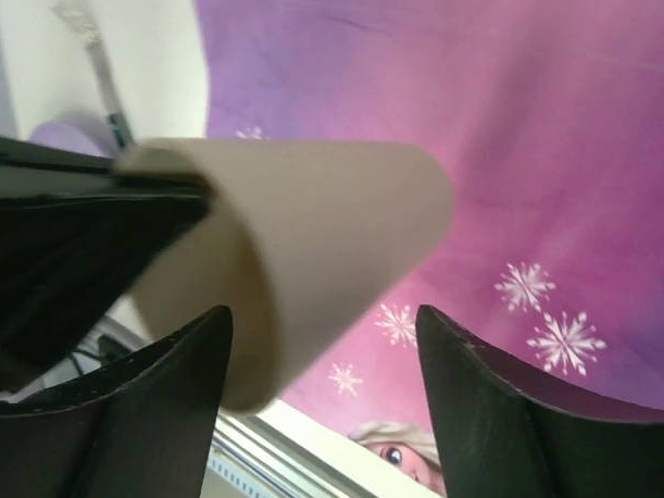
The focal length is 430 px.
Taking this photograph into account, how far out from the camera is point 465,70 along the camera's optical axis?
24.6 cm

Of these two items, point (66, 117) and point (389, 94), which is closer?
point (389, 94)

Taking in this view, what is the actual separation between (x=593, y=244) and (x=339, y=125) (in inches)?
6.99

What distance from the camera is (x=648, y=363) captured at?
0.822ft

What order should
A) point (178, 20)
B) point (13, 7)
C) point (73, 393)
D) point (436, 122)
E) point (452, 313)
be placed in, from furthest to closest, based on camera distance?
point (13, 7), point (178, 20), point (452, 313), point (436, 122), point (73, 393)

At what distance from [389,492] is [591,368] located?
0.252 metres

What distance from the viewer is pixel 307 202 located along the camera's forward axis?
11.9 centimetres

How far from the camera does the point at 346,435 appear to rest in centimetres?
41.5

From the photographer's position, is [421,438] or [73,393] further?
[421,438]

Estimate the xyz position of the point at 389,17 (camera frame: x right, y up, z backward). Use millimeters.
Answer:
(35, 140, -257)

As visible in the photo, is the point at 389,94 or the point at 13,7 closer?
the point at 389,94

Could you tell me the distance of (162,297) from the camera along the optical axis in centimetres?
16.7

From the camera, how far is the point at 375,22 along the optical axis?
0.262m

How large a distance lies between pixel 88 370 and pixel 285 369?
67.2 cm

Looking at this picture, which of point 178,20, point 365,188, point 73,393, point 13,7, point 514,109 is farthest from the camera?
point 13,7

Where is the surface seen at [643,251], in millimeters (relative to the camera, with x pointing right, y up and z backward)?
(173, -2, -233)

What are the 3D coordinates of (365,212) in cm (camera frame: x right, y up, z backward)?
(1.1, 1.2, -13.9)

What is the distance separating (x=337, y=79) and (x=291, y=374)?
0.228m

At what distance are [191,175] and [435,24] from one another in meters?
0.177

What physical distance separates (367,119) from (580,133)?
12.8cm

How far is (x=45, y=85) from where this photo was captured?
46.5 centimetres

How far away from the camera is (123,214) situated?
0.133m

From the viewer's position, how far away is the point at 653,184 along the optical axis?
22.0 centimetres
